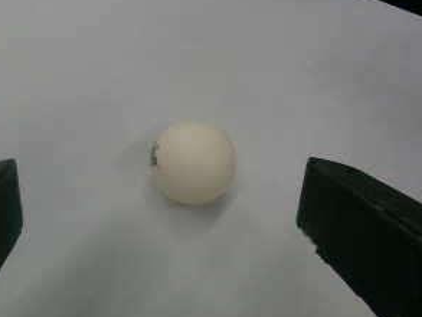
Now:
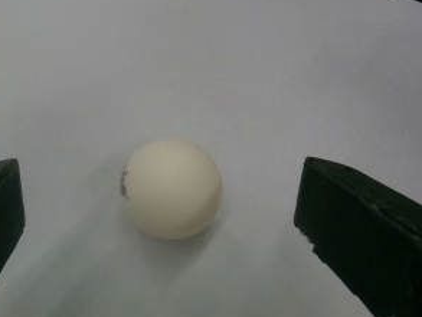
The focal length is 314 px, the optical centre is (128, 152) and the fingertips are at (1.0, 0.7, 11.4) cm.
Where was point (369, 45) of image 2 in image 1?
[368, 53]
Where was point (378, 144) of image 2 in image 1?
[375, 140]
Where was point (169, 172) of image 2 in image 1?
[193, 146]
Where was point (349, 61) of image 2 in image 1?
[349, 66]
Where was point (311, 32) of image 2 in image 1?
[315, 40]
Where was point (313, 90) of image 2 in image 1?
[316, 90]
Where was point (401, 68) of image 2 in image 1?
[398, 74]
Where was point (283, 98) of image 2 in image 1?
[288, 97]
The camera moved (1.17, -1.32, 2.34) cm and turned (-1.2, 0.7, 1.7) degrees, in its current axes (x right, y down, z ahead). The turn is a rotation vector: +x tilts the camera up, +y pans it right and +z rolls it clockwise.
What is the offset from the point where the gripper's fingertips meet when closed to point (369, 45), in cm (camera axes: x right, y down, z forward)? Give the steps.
In image 1: (368, 53)
Lens distortion: small
Corrected for the turn = (368, 53) rotated by (1.2, -0.7, -1.7) degrees = (361, 40)
Disparity in x = 361 − 369 = -8 px, too small to triangulate
Depth ≈ 24.5 cm
Right of the camera ≈ 19.0 cm
Down from the camera ≈ -8.5 cm
From the fingertips = (right, down, depth) − fingertips = (19.0, -8.5, 24.5) − (1.0, 0.7, 11.4) = (18.0, -9.2, 13.1) cm
Is that point where the fingertips would close? no
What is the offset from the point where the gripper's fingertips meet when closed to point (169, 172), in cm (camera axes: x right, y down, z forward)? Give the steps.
In image 1: (193, 146)
Lens distortion: small
Corrected for the turn = (193, 146) rotated by (1.2, -0.7, -1.7) degrees = (189, 138)
Disparity in y = 138 − 172 = -34 px
Pixels from centre = 138 − 152 = -14 px
Depth = (focal length × move down − pixels from centre × move ahead) / disparity = (314 × (-1.32) − (-14) × 2.34) / (-34) = (-414.48 − (-32.76)) / (-34) = -381.72 / (-34) = 11.2 cm
Right of the camera = (x − centre x) × depth / focal length = (169 − 128) × 11.2 / 314 = 1.5 cm
Down from the camera = (y − centre y) × depth / focal length = (172 − 152) × 11.2 / 314 = 0.7 cm
From the fingertips = (right, down, depth) − fingertips = (1.5, 0.7, 11.2) − (1.0, 0.7, 11.4) = (0.5, 0.0, -0.2) cm
Is that point where the fingertips would close? yes
